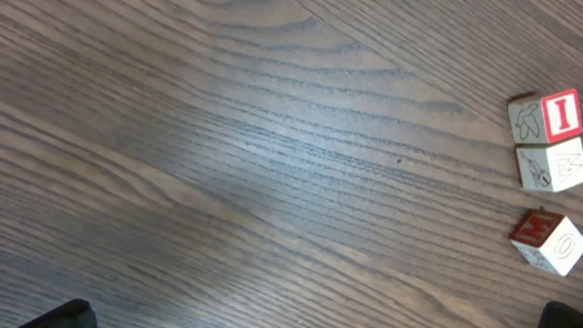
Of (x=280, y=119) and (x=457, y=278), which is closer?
(x=280, y=119)

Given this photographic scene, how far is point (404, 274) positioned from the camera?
10.90 inches

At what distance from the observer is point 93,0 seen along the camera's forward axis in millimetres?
229

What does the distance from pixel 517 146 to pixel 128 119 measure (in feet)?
0.850

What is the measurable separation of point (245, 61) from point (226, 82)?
1.7 cm

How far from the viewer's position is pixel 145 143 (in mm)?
237

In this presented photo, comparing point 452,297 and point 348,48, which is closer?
point 348,48

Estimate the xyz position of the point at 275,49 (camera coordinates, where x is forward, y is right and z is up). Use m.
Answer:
(0.252, -0.009, 0.068)

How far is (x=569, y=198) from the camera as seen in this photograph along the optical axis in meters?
0.307

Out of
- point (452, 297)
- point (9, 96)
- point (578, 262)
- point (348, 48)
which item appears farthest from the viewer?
point (578, 262)

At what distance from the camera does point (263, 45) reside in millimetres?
250

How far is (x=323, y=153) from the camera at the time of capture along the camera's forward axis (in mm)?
261

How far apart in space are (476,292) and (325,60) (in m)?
0.194

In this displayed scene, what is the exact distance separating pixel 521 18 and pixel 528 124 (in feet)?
0.254

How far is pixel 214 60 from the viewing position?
24.4 cm

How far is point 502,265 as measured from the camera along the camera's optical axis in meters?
0.295

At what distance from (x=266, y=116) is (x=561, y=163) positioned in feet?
0.639

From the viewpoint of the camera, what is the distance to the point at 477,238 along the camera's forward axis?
289 millimetres

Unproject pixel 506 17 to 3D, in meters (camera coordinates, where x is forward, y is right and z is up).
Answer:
(0.288, 0.150, 0.102)

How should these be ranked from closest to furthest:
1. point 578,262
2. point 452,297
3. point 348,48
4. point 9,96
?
point 9,96, point 348,48, point 452,297, point 578,262

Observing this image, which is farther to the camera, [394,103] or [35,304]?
[394,103]

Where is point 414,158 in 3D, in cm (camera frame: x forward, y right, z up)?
(27.6, 8.2, 0.4)

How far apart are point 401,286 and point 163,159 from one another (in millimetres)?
173
